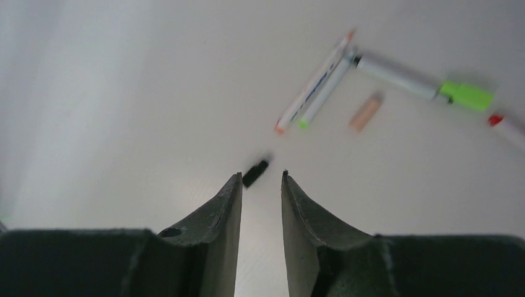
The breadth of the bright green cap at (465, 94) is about 1.6 centimeters.
